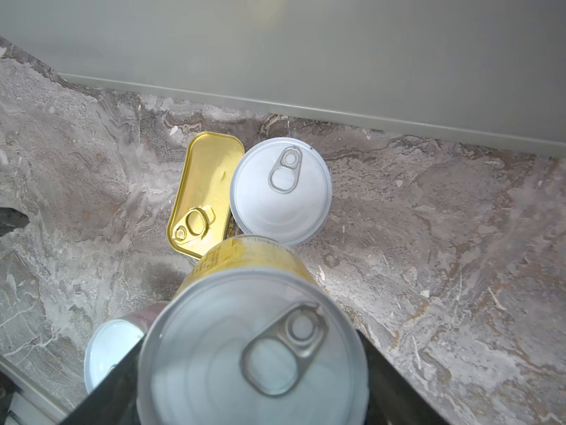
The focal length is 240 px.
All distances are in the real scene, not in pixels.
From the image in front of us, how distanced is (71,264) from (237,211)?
0.26m

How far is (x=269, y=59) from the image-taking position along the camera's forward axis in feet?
0.54

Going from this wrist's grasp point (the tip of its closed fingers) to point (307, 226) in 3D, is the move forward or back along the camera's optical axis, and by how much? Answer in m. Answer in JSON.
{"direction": "forward", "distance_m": 0.074}

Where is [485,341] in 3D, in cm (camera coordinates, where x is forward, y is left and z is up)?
(20.3, -14.8, -9.0)

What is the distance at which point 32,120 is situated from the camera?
301 mm

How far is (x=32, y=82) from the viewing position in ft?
1.01

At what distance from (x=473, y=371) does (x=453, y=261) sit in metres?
0.07

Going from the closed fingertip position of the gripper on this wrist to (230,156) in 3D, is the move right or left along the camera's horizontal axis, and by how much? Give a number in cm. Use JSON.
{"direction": "left", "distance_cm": 3.1}

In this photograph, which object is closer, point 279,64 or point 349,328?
point 349,328

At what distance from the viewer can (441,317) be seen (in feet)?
0.68

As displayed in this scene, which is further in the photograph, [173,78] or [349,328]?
[173,78]

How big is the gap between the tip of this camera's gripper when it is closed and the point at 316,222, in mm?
92

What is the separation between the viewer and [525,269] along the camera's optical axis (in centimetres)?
20.4

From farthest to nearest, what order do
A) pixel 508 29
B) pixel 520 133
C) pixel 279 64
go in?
1. pixel 520 133
2. pixel 279 64
3. pixel 508 29

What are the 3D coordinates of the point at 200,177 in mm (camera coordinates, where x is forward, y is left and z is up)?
(199, 73, 28)

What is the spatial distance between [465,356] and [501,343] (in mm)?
26

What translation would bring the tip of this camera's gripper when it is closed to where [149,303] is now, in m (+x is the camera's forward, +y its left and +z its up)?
(0.151, 0.132, -0.045)

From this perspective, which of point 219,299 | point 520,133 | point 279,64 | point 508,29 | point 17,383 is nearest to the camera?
point 219,299

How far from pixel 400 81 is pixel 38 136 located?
0.45m

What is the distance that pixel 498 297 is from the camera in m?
0.20

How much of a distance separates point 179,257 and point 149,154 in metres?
0.12

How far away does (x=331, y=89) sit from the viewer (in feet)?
0.61

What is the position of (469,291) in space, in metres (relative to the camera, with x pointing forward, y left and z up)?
(0.207, -0.141, -0.057)

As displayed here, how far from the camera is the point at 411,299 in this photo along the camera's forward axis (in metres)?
0.21

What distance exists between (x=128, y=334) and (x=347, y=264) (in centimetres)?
19.4

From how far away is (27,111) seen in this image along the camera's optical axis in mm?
305

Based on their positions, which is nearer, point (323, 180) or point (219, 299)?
point (219, 299)
